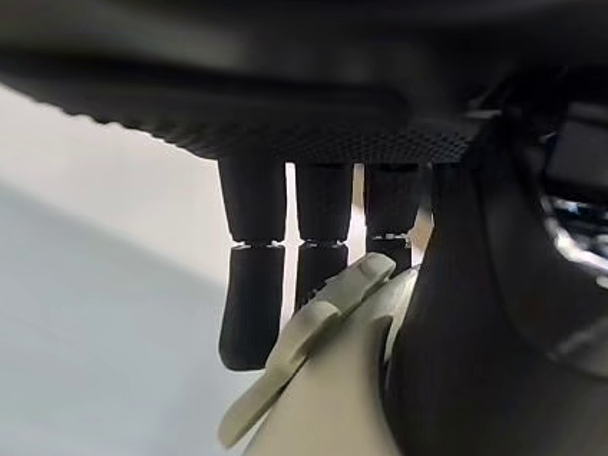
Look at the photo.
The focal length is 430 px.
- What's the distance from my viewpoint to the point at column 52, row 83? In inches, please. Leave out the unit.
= 2.3
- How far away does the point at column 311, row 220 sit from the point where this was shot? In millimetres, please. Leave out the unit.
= 139
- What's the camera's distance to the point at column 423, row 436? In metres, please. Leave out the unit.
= 0.080
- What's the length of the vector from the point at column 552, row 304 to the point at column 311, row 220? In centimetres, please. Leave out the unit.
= 8.9
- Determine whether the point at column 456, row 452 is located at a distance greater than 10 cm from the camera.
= No.
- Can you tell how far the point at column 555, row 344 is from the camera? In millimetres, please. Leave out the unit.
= 59
